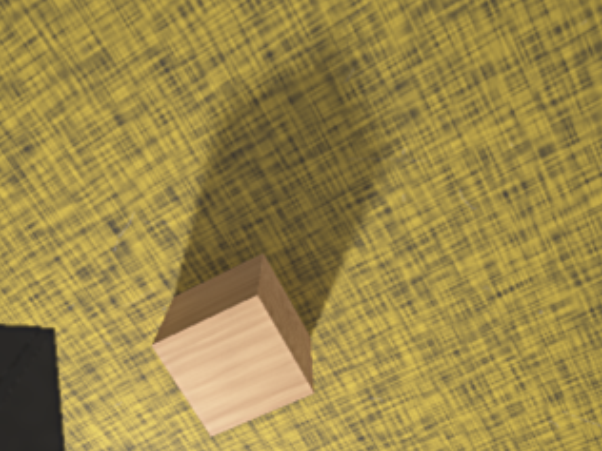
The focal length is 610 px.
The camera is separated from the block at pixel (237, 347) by 22 cm.
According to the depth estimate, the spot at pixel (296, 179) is 25 cm from the camera.
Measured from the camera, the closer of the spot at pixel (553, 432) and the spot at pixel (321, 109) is the spot at pixel (321, 109).
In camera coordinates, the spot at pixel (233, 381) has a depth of 23 cm.
